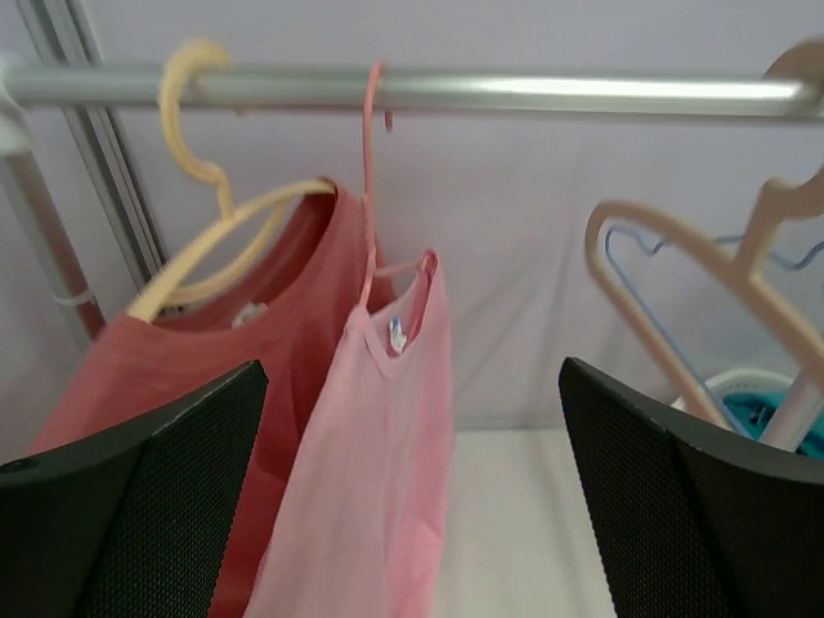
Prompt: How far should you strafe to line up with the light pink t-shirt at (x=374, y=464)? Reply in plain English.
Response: The lateral shift required before the jaws line up with the light pink t-shirt at (x=374, y=464) is 0.9 inches to the left.

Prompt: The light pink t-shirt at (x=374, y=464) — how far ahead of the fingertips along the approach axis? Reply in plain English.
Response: The gripper's remaining advance to be level with the light pink t-shirt at (x=374, y=464) is 1.5 inches.

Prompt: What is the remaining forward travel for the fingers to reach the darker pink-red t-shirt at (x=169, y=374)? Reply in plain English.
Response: The along-axis distance from the fingertips to the darker pink-red t-shirt at (x=169, y=374) works out to 1.9 inches.

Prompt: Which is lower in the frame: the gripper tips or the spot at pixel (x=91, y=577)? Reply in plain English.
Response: In the frame, the spot at pixel (x=91, y=577) appears lower than the gripper tips.

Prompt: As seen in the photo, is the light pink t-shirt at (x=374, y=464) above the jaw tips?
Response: No.

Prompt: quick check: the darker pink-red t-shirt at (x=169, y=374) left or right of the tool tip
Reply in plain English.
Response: To grasp the darker pink-red t-shirt at (x=169, y=374), the jaws have to slide left.

